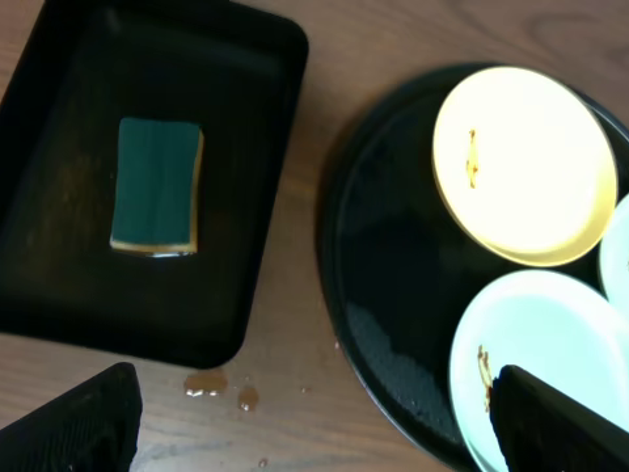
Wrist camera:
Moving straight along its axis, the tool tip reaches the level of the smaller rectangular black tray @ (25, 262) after 18.0 cm.
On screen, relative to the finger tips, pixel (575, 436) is lower.
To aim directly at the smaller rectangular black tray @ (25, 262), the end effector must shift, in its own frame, down.
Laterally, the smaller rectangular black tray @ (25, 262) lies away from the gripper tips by 19.9 cm to the left.
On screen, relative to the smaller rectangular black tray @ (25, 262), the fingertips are lower.
